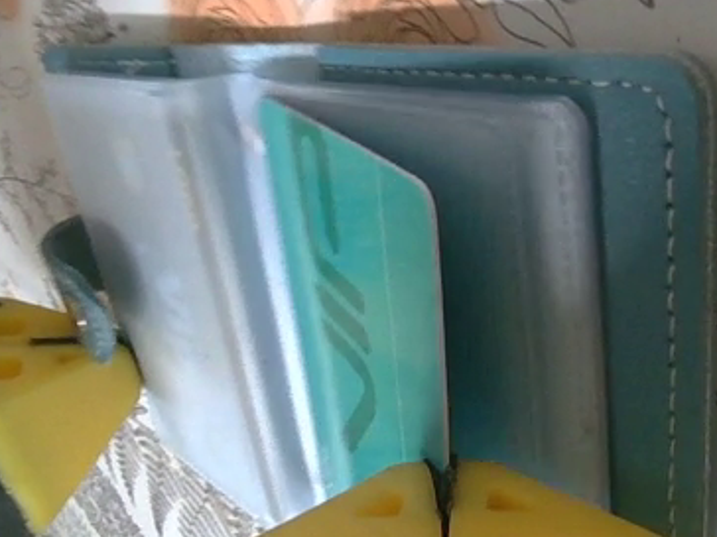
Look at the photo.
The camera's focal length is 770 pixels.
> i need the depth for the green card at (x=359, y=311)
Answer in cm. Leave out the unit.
10.9
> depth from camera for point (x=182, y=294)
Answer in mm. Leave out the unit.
154
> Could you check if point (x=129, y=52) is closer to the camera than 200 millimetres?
Yes
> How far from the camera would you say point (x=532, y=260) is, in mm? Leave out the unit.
86
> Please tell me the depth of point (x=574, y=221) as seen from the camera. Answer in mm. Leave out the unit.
80
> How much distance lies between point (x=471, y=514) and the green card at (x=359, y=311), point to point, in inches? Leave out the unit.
1.5
